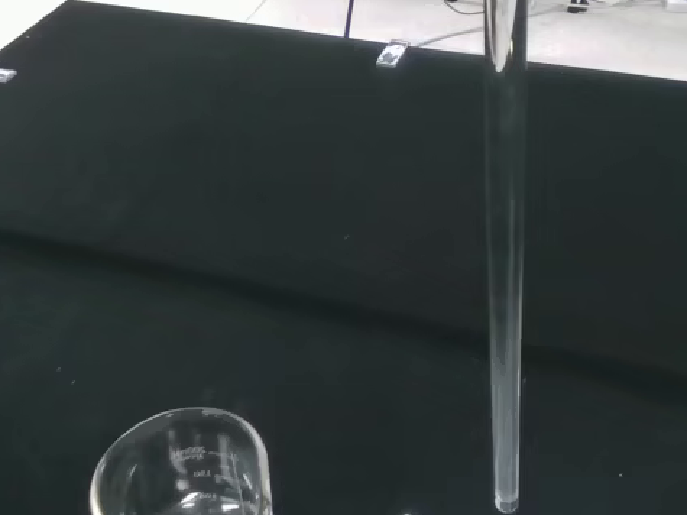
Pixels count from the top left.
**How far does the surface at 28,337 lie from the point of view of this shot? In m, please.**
0.551 m

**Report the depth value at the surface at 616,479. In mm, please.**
454 mm

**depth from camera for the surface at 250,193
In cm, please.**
64.9 cm

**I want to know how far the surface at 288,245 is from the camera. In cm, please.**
60.4 cm

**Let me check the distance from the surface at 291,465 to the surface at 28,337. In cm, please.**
19.2 cm

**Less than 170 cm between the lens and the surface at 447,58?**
Yes

